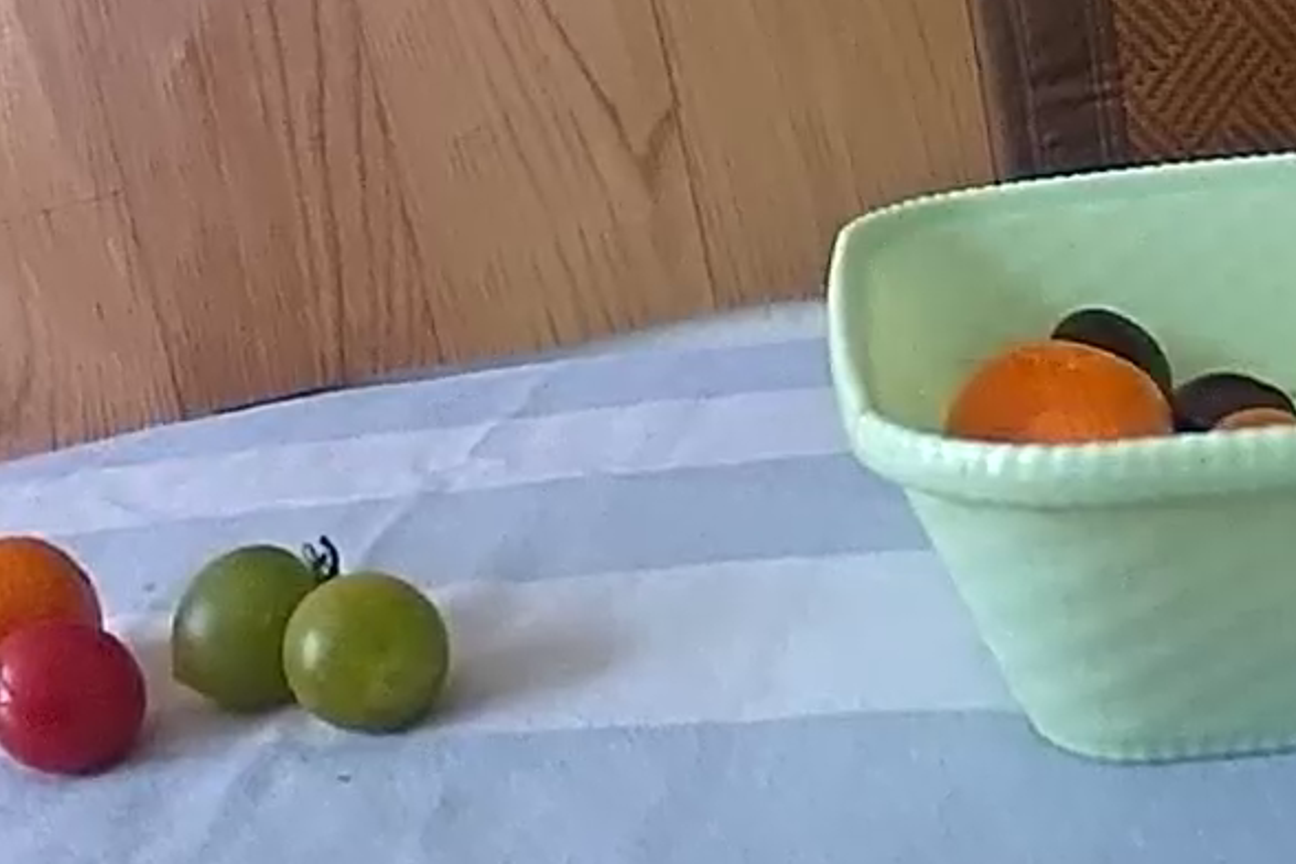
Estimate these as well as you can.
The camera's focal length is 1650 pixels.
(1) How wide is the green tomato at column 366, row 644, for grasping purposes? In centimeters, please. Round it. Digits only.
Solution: 3
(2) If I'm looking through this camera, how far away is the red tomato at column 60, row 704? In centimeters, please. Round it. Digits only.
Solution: 27
